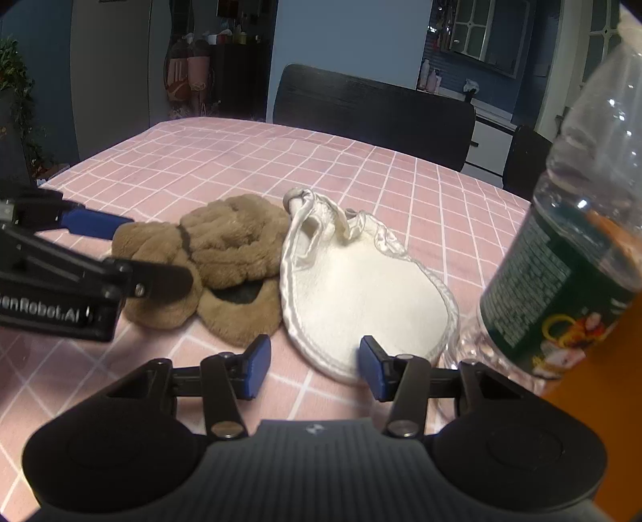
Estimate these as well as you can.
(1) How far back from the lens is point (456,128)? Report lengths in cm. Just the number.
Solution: 50
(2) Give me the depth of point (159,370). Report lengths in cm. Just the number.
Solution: 8
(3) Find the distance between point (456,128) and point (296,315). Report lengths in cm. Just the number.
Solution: 53
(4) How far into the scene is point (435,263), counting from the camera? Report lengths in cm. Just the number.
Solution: 26
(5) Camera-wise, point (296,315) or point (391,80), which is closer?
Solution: point (296,315)
